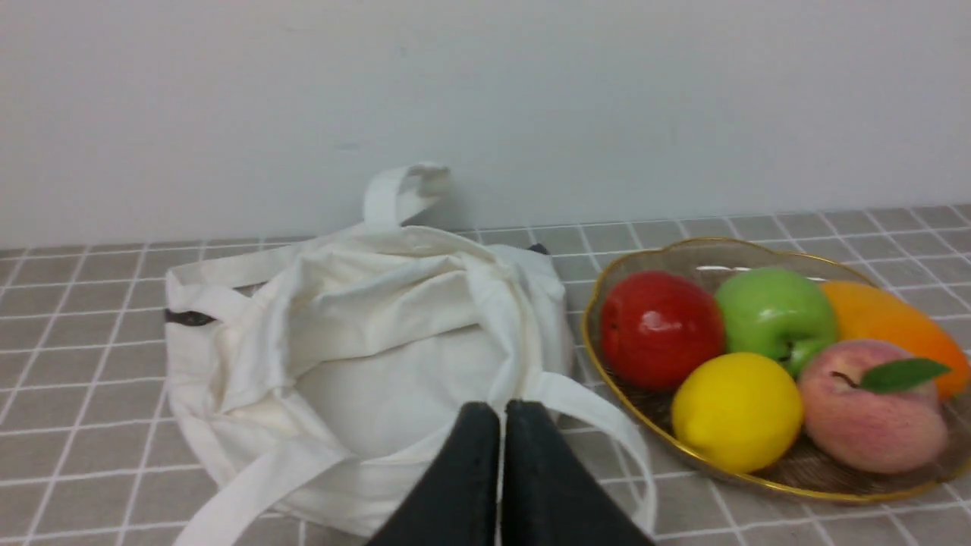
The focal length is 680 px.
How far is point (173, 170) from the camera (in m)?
0.557
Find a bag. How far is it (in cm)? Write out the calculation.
Location: (378, 325)
Edges: (168, 396), (564, 314)
Size in pixels = √((564 - 168)² + (396 - 314)²) = 404 px
True size ≈ 25.6 cm
Depth = focal length × true size / size in pixels = 680 × 25.6 / 404 = 43.1 cm
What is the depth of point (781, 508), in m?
0.399
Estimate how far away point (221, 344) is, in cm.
42.7
